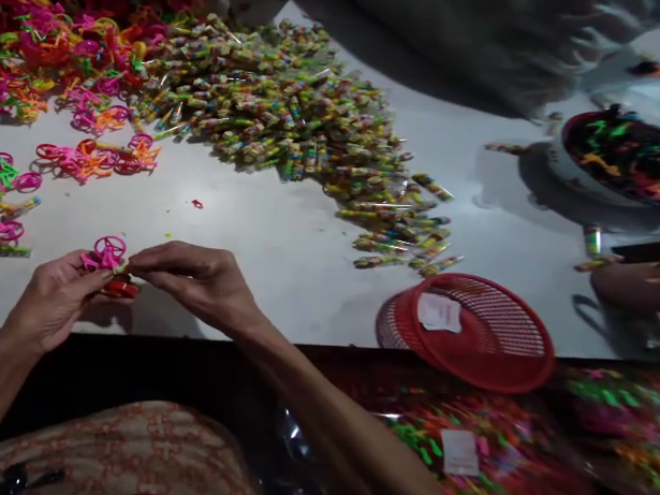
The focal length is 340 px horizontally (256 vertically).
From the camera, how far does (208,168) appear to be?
1.396 feet

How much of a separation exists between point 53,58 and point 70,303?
41.4cm

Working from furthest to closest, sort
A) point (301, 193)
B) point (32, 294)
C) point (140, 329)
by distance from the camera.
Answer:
point (301, 193), point (140, 329), point (32, 294)

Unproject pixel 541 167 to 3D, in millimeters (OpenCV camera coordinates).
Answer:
(271, -162, 708)

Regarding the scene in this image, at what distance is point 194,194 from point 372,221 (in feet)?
0.77

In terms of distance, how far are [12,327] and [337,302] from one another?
345 millimetres

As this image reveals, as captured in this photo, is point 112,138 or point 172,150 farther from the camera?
point 172,150

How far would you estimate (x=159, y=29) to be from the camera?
39.3 cm

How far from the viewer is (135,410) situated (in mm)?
330

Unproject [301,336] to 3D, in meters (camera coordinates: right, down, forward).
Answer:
(-0.030, 0.124, 0.421)

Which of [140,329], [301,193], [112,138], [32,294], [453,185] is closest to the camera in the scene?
[32,294]

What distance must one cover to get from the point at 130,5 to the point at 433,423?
0.83 meters

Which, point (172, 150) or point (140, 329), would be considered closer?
point (140, 329)

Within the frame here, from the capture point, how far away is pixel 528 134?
29.49 inches

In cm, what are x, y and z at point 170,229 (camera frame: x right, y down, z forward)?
(-15.9, -2.1, 37.0)

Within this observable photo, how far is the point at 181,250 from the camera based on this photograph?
27.0cm

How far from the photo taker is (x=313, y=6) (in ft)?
2.24

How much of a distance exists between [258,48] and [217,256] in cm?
38.9

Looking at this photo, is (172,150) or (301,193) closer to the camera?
(172,150)

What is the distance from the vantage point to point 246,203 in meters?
0.44

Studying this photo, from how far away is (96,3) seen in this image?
35.3 centimetres

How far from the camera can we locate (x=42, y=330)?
0.670 ft

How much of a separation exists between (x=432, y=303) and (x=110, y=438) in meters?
0.39
